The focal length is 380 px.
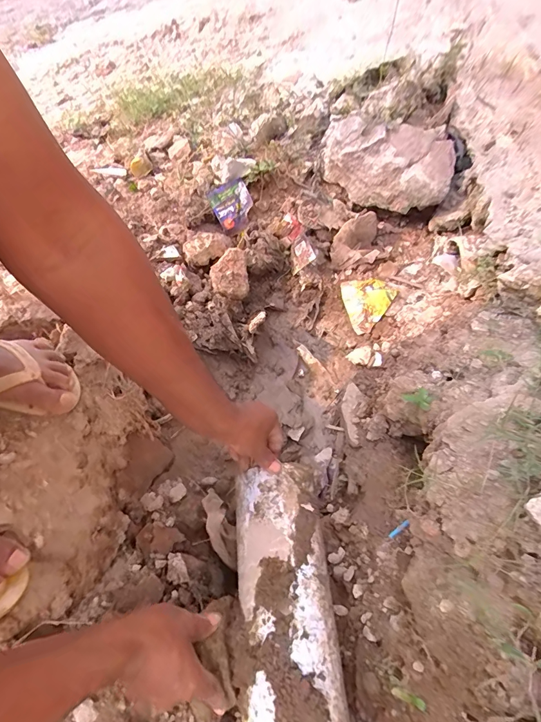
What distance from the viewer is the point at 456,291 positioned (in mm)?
679

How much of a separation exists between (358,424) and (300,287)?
322 millimetres

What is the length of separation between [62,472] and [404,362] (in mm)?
534

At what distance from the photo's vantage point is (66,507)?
19.21 inches

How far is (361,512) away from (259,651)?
251 mm

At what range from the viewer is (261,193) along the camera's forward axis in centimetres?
79.4

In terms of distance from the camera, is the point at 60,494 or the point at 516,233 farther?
the point at 516,233

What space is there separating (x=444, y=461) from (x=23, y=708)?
41.1cm

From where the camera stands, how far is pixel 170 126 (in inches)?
35.53

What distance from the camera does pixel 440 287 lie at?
73.1 cm

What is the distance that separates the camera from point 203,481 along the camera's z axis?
0.651m

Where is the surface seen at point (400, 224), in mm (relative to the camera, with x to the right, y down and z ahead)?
(281, -294, 809)

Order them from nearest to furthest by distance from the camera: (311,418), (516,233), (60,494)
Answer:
(60,494), (516,233), (311,418)

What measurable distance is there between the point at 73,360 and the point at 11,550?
24.6 centimetres

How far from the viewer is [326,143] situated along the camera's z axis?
0.770m

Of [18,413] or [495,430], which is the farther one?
[18,413]

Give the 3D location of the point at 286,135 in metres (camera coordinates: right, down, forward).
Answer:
(0.035, -0.474, 0.792)

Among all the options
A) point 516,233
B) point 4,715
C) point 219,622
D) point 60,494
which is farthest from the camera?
point 516,233

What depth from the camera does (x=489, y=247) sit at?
0.644 metres

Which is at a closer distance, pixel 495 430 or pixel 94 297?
pixel 94 297

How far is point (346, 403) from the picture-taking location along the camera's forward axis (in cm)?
63.9

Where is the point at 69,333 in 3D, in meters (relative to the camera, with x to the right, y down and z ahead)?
(-0.289, -0.039, 0.540)

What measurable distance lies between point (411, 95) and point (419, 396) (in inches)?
20.88
